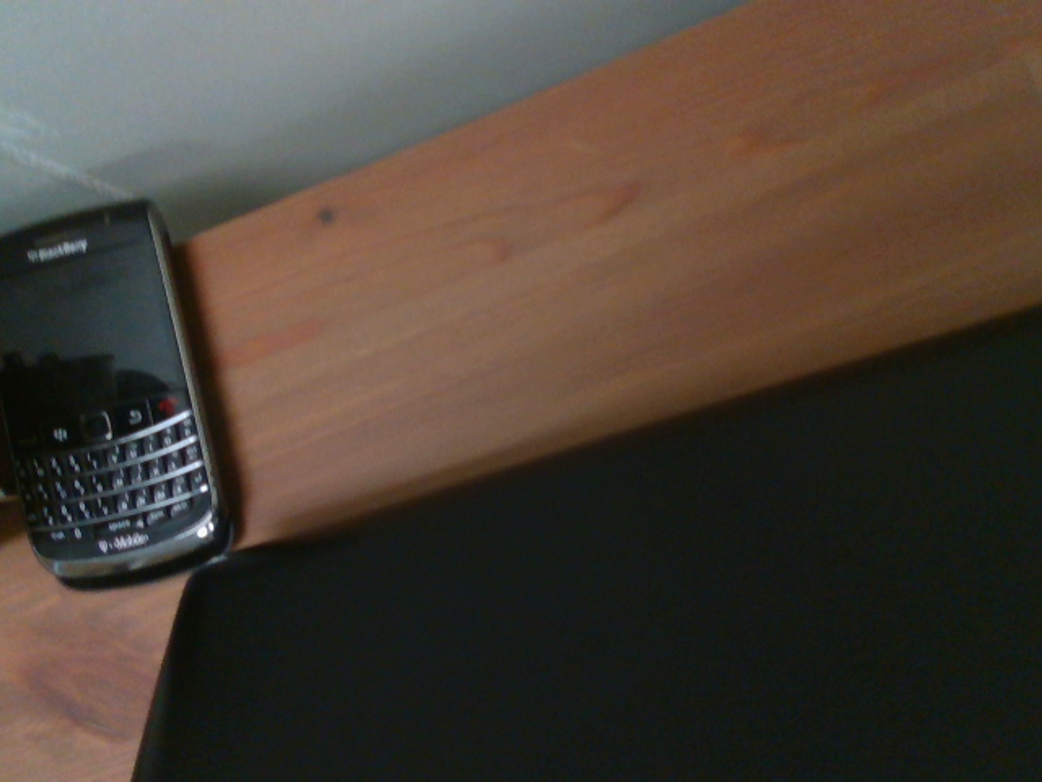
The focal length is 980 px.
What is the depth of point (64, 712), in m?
0.295
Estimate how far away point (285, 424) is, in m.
0.290
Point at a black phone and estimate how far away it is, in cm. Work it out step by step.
Pixel: (106, 399)
Endpoints: (52, 220), (132, 575)
Span in pixels = √((132 - 52)² + (575 - 220)²) = 364 px
Actual span ≈ 10.4 cm
Distance from the camera = focal length × actual span / span in pixels = 980 × 10.4 / 364 = 28.0 cm
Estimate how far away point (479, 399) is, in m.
0.284
